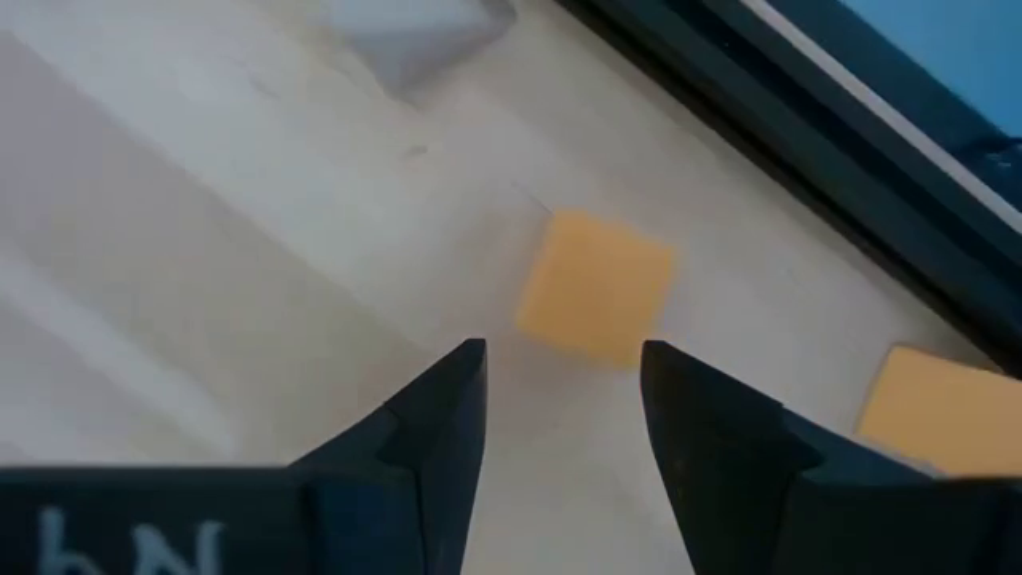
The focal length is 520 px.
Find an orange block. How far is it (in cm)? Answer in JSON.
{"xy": [942, 416], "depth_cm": 13.9}
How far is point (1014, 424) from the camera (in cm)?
13.0
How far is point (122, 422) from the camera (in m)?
0.14
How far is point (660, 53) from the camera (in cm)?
13.7
